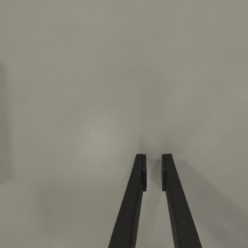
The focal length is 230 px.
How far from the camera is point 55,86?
151 millimetres

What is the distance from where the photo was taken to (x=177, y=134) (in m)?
0.17

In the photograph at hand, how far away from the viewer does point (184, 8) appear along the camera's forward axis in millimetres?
120

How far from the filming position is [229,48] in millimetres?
129

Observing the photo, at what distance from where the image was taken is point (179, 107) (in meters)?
0.15

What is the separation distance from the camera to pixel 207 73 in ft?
0.46

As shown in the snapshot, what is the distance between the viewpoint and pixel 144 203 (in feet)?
0.68

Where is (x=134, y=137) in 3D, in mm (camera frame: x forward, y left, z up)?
(168, -9, -10)

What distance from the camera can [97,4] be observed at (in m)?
0.12

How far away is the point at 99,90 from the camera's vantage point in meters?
0.15
